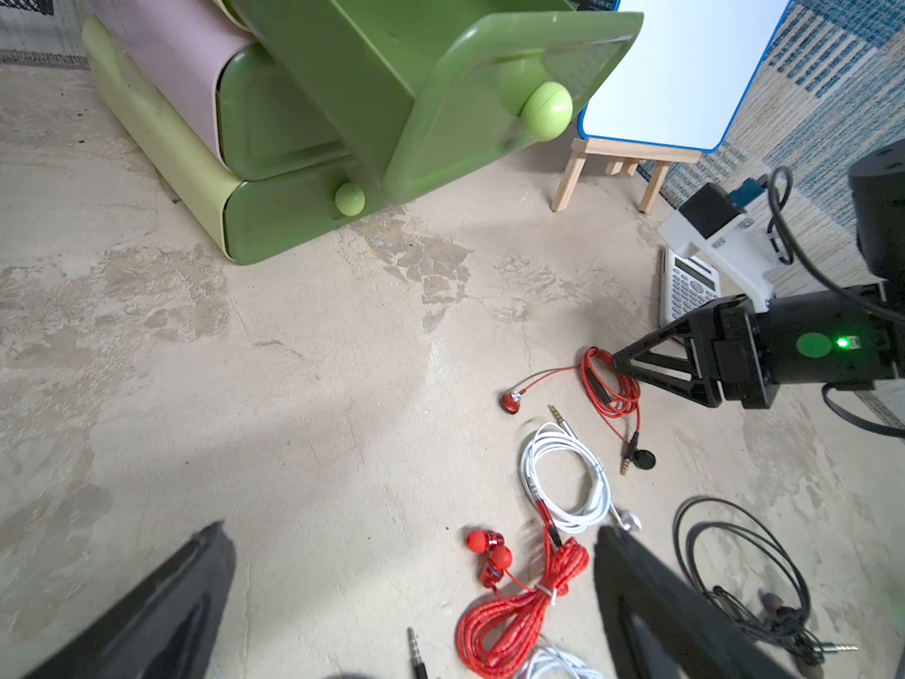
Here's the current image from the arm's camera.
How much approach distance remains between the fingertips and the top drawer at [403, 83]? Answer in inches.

3 inches

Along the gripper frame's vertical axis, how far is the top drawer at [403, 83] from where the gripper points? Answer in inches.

up 4 inches

